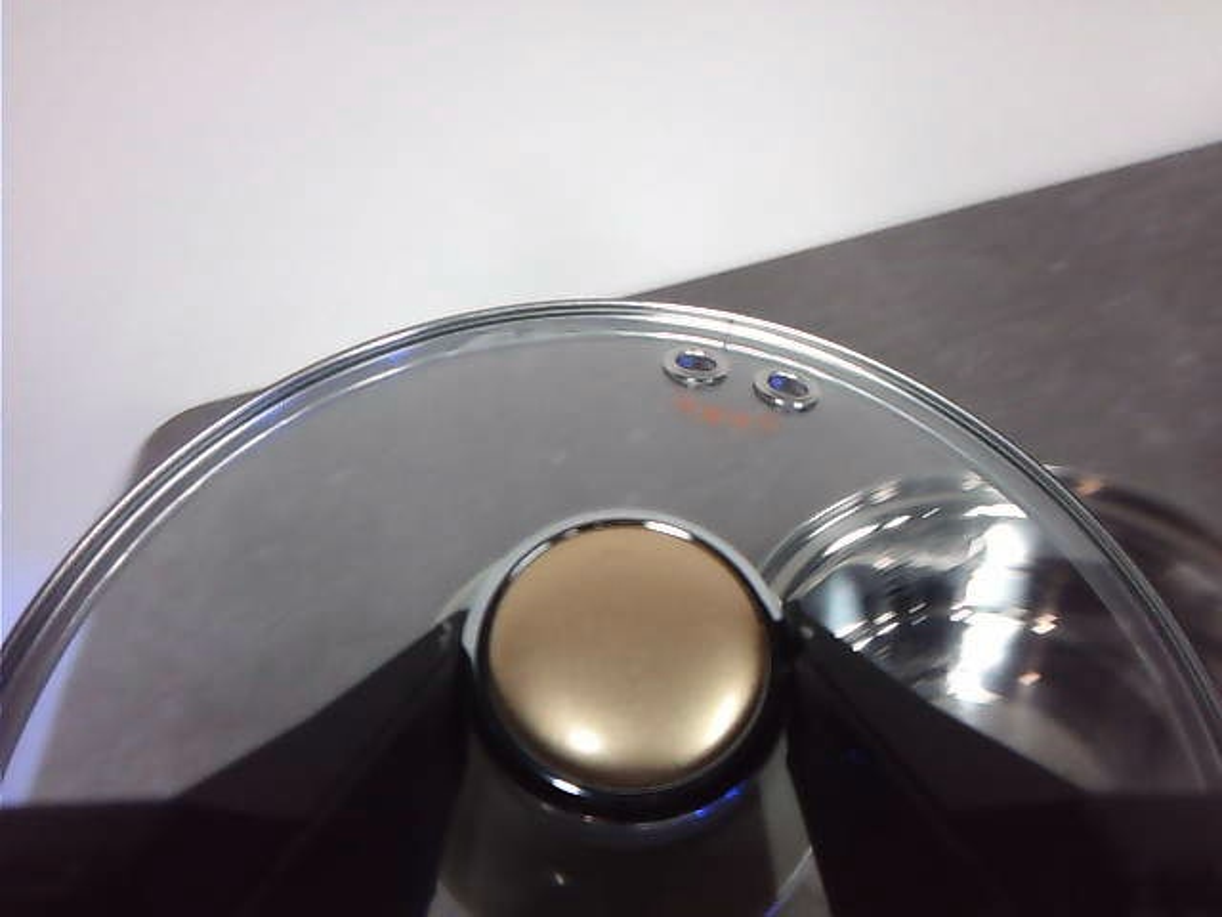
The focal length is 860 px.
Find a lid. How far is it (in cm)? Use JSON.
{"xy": [558, 606], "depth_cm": 11.5}
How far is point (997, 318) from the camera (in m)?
0.750
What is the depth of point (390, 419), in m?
0.198
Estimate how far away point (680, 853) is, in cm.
11.7
